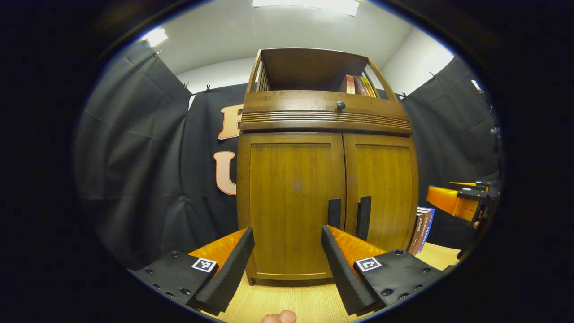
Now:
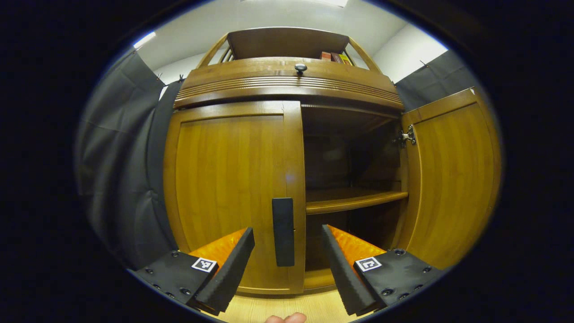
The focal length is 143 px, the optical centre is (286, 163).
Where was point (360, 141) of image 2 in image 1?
hidden
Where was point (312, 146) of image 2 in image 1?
hidden
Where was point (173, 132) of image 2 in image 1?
[244, 151]
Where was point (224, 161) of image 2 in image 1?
[292, 176]
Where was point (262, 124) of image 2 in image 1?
[317, 150]
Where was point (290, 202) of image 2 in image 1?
[339, 202]
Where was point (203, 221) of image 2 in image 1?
[271, 220]
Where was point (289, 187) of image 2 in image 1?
[335, 193]
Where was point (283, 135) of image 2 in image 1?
[331, 159]
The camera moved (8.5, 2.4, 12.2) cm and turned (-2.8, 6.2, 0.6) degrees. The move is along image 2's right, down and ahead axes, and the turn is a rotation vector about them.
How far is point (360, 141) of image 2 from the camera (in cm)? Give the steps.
Same point in image 1: hidden, so can't triangulate
Depth ≈ 52.4 cm
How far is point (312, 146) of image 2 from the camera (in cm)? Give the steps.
Same point in image 1: hidden, so can't triangulate
Depth ≈ 62.3 cm
